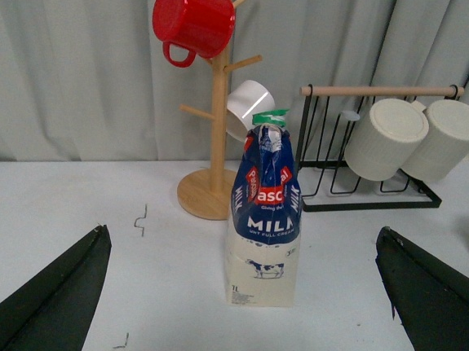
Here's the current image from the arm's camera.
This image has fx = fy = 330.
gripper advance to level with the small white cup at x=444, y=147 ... 29.5cm
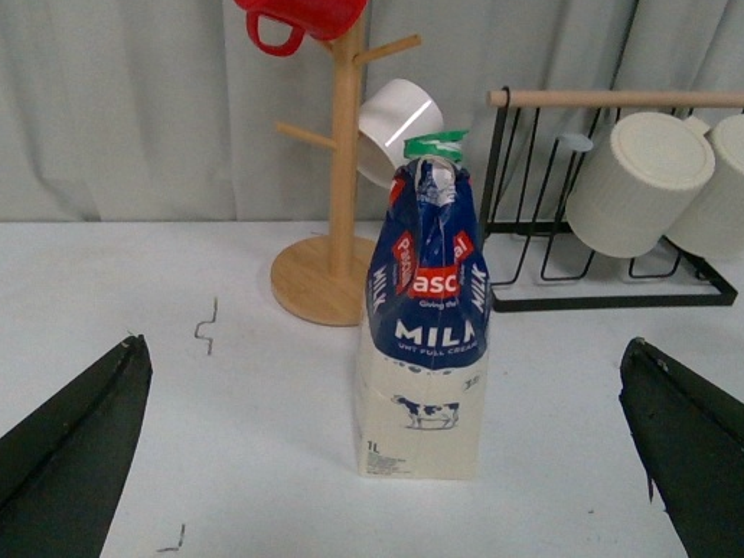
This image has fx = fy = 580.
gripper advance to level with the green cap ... 19.2cm
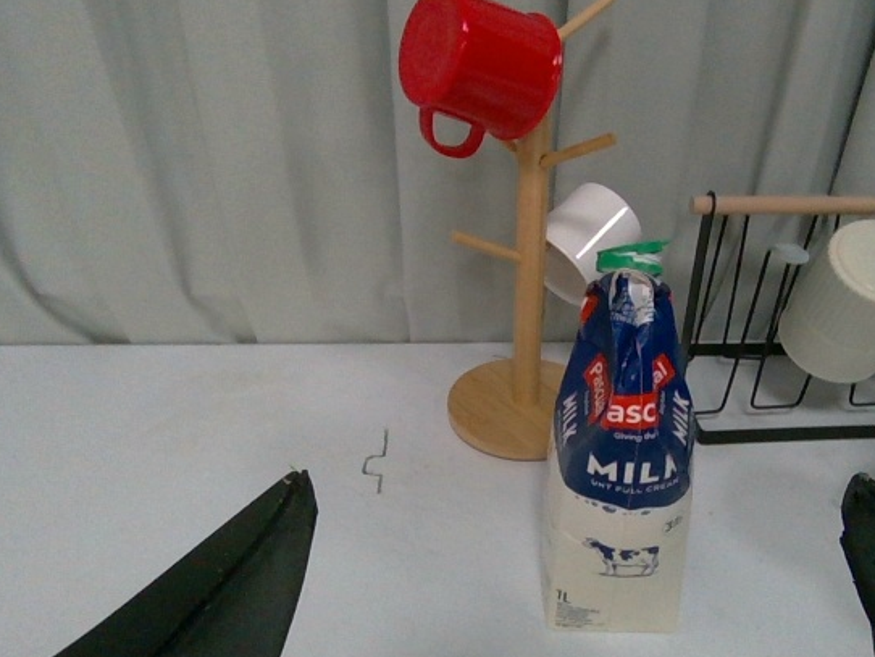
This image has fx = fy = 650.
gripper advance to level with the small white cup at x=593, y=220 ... 37.0cm
